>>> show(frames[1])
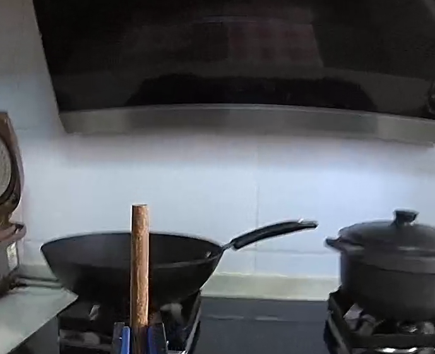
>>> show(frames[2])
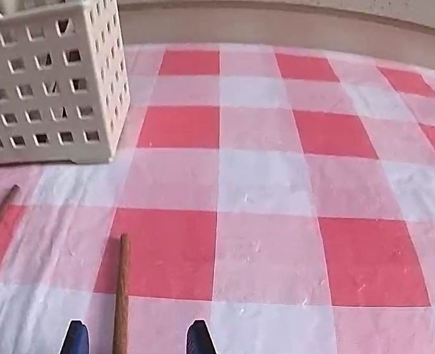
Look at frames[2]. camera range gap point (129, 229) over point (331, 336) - 4.5 centimetres
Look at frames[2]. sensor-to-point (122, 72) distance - 26.8 centimetres
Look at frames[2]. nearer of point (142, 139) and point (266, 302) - point (266, 302)
